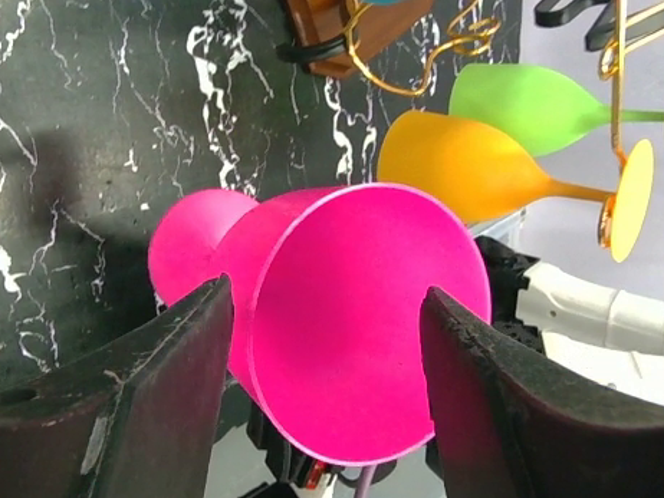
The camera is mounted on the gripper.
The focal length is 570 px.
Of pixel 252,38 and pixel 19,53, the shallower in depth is pixel 19,53.
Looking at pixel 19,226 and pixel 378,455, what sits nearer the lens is pixel 378,455.
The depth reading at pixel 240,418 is 523 millimetres.
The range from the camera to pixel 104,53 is 346 millimetres.
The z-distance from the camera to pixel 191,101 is 401 millimetres.
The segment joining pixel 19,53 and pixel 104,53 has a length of 51 millimetres.
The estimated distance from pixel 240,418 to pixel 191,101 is 289 millimetres.
